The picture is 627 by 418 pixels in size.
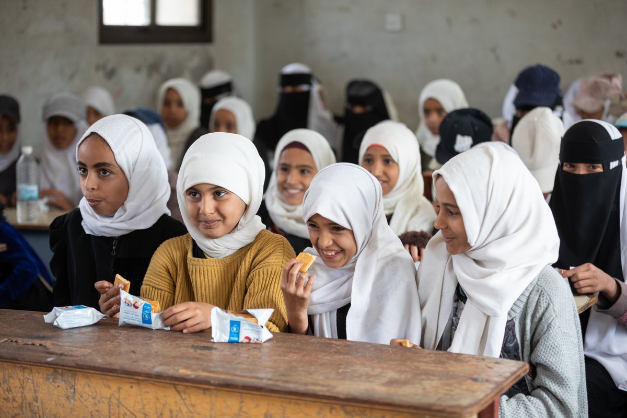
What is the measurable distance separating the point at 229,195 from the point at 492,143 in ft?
4.70

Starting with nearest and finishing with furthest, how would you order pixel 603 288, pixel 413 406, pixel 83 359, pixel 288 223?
1. pixel 413 406
2. pixel 83 359
3. pixel 603 288
4. pixel 288 223

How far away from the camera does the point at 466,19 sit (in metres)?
6.71

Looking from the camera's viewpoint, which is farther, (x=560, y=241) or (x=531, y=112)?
(x=531, y=112)

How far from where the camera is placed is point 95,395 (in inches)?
65.1

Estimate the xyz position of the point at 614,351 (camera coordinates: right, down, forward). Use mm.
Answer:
(1081, 514, 2594)

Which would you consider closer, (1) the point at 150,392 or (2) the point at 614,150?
(1) the point at 150,392

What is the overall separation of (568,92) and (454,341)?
4843mm

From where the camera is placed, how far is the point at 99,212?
263cm

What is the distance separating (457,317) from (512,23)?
5089mm

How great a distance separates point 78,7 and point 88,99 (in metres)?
0.80

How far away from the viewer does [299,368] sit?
5.21 feet

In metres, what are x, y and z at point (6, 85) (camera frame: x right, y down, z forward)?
(-2.62, -1.05, 6.15)

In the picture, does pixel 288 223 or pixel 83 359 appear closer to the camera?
pixel 83 359

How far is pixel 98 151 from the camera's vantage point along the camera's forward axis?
8.45 feet

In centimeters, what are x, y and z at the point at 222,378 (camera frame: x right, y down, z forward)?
(-19, 36, 153)

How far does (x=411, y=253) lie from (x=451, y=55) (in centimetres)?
425

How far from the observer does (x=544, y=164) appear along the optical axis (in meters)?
3.95

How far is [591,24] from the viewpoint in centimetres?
634

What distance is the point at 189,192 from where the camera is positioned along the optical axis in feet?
7.67

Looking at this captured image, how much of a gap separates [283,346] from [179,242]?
742 mm

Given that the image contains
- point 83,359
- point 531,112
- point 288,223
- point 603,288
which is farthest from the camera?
point 531,112

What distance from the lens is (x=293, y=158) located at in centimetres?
384
